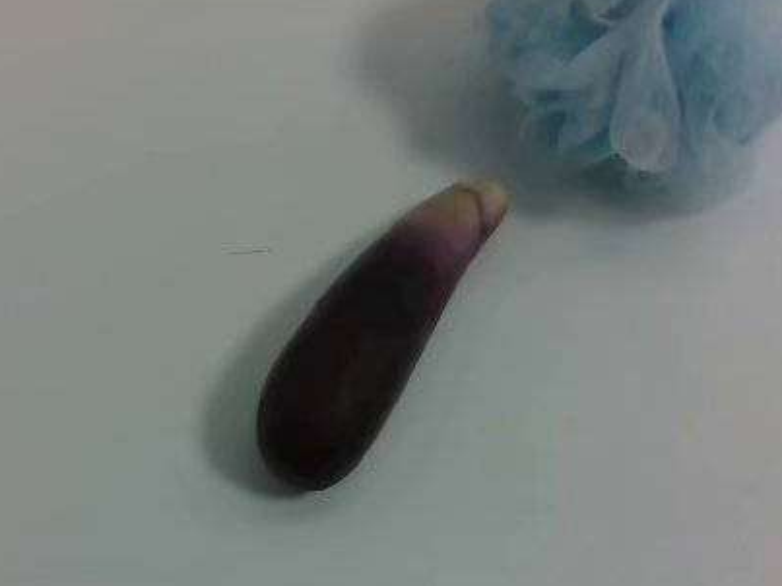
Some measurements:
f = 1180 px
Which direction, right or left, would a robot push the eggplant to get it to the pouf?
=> Right.
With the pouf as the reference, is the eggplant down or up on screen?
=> Down.
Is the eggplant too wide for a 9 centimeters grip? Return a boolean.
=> False
